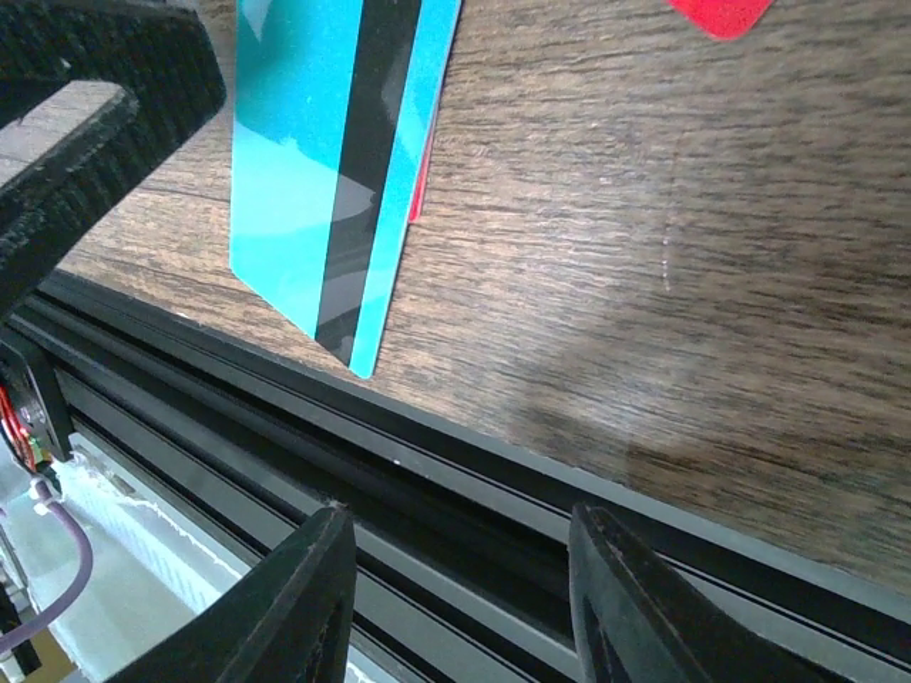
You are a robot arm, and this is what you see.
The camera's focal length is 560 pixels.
the red card @ <726, 20> lateral offset from jaws (cm; count right as positive)	3.1
